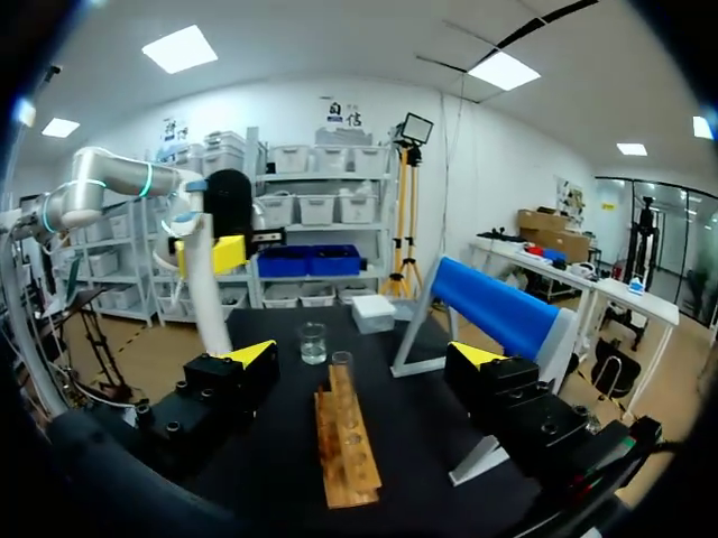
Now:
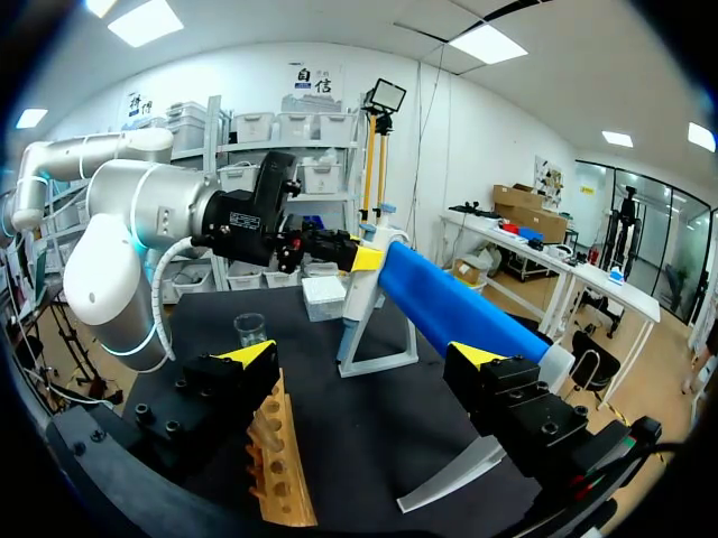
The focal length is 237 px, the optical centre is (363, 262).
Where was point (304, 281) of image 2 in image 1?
[355, 299]
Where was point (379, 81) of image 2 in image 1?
[409, 115]
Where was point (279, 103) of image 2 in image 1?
[313, 136]
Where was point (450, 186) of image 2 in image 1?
[477, 214]
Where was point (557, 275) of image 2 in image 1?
[580, 292]
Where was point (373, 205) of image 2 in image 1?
[405, 234]
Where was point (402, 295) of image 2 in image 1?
[453, 296]
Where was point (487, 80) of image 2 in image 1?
[506, 106]
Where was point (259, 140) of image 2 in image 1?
[297, 171]
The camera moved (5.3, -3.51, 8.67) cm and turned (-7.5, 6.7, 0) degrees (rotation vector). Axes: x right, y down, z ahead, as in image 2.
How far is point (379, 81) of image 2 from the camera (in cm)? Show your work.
Match in image 1: (409, 115)
Lens distortion: too large to triangulate
Estimated depth ≈ 123.8 cm
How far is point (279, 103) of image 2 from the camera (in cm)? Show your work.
Match in image 1: (313, 136)
Lens distortion: too large to triangulate
Estimated depth ≈ 180.2 cm
